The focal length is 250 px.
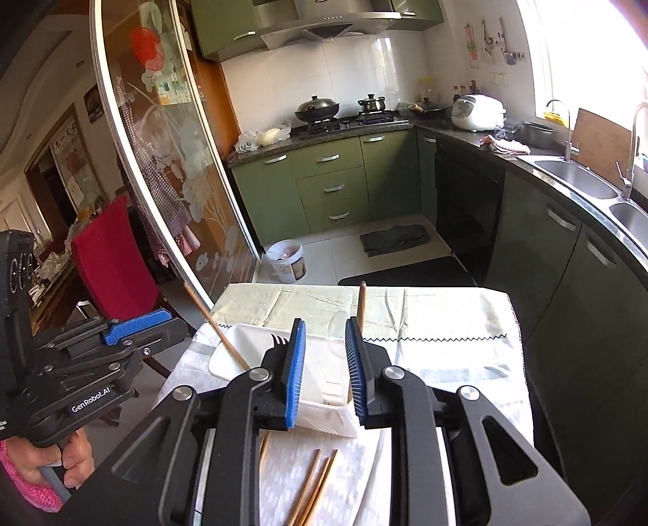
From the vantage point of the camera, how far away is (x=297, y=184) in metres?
1.618

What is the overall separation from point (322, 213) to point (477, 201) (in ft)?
3.540

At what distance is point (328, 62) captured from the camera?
148.9 centimetres

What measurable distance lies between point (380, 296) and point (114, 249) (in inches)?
41.57

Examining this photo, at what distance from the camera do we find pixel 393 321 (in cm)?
39.3

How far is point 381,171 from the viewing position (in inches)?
62.32

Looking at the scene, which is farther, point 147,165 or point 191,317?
point 191,317

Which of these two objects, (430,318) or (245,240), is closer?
(430,318)

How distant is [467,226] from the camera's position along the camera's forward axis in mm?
1125

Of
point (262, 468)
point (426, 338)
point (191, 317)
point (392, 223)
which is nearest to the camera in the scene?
point (262, 468)

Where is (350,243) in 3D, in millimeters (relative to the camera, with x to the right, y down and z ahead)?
(212, -176, 1836)

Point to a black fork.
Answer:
[276, 340]

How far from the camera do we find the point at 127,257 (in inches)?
35.16

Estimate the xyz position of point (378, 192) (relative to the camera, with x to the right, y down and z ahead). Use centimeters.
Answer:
(40.5, -53.0, 168.7)

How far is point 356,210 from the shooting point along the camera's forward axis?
177.4 cm

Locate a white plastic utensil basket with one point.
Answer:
(324, 365)

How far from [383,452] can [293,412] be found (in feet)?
0.861

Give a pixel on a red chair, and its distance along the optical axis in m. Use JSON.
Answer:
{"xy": [113, 259], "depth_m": 0.780}

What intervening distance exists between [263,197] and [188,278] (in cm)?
93.3

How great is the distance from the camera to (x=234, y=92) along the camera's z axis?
1.583m
